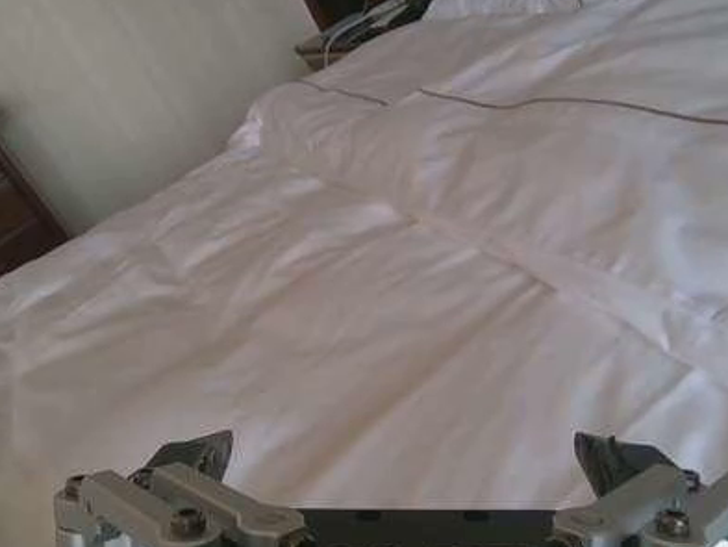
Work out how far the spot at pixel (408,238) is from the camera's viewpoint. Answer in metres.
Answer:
0.824 metres
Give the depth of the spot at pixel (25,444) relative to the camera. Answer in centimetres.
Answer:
83.9 centimetres
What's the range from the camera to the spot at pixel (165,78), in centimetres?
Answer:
346.0 centimetres
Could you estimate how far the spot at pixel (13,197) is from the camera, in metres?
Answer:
2.852 metres
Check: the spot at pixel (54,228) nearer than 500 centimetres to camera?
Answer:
yes
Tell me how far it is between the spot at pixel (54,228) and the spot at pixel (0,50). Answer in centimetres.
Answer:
86.3 centimetres
